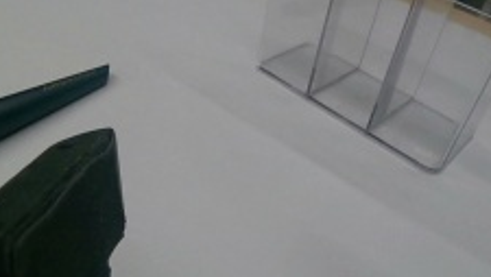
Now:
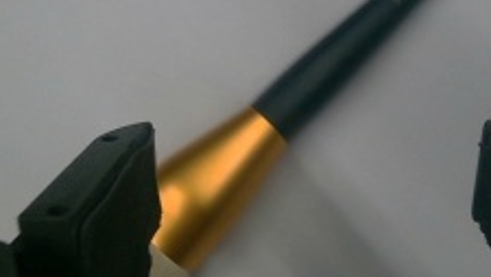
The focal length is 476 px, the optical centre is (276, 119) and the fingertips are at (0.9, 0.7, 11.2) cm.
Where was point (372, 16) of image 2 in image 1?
[26, 96]
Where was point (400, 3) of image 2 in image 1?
[49, 93]
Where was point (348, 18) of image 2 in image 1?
[9, 99]
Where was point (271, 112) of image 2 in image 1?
out of view
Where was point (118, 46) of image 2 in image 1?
out of view
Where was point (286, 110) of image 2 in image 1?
out of view
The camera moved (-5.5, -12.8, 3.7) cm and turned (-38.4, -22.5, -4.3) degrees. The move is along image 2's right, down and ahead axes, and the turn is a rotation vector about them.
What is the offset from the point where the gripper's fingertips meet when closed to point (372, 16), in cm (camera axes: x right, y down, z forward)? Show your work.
Match in image 1: (26, 96)
Lens distortion: small
Corrected for the turn = (26, 96) rotated by (38.4, 22.5, 4.3) degrees = (215, -286)
Parallax in y = -286 − 16 = -302 px
Pixels from centre = -286 − 119 = -405 px
Depth = (focal length × move down − pixels from centre × move ahead) ÷ parallax = (476 × (-12.8) − (-405) × 3.7) ÷ (-302) = (-6092.8 − (-1498.5)) ÷ (-302) = -4594.3 ÷ (-302) = 15.2 cm
Right of the camera = (x − centre x) × depth ÷ focal length = (372 − 276) × 15.2 ÷ 476 = 3.1 cm
Down from the camera = (y − centre y) × depth ÷ focal length = (16 − 119) × 15.2 ÷ 476 = -3.3 cm
Offset = (right, down, depth) − fingertips = (3.1, -3.3, 15.2) − (0.9, 0.7, 11.2) = (2.2, -4.0, 4.0) cm
Would closing now pinch that exact spot? no
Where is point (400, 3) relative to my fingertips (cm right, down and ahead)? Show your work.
Match in image 1: (49, 93)
Lens distortion: small
Corrected for the turn = (49, 93) rotated by (38.4, 22.5, 4.3) degrees = (239, -293)
Parallax in y = -293 − 3 = -296 px
Pixels from centre = -293 − 119 = -412 px
Depth = (focal length × move down − pixels from centre × move ahead) ÷ parallax = (476 × (-12.8) − (-412) × 3.7) ÷ (-296) = (-6092.8 − (-1524.4)) ÷ (-296) = -4568.4 ÷ (-296) = 15.4 cm
Right of the camera = (x − centre x) × depth ÷ focal length = (400 − 276) × 15.4 ÷ 476 = 4.0 cm
Down from the camera = (y − centre y) × depth ÷ focal length = (3 − 119) × 15.4 ÷ 476 = -3.8 cm
Offset = (right, down, depth) − fingertips = (4.0, -3.8, 15.4) − (0.9, 0.7, 11.2) = (3.1, -4.5, 4.2) cm
Would closing now pinch that exact spot? no
